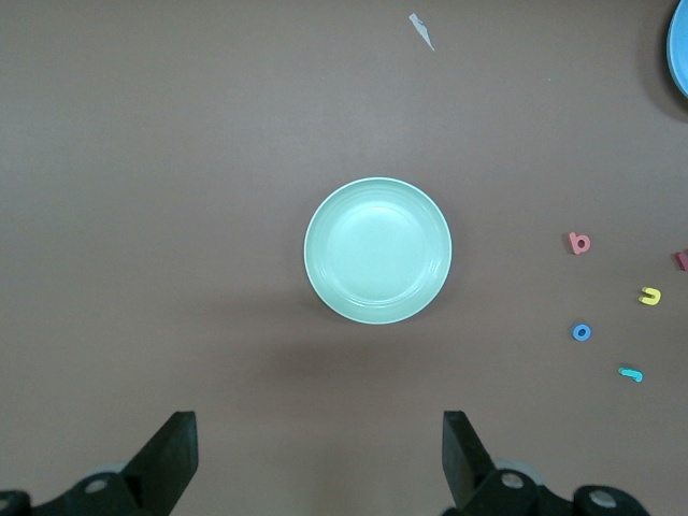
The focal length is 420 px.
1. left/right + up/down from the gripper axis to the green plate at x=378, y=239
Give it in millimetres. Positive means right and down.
(53, -58)
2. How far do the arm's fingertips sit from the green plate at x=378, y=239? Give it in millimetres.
424
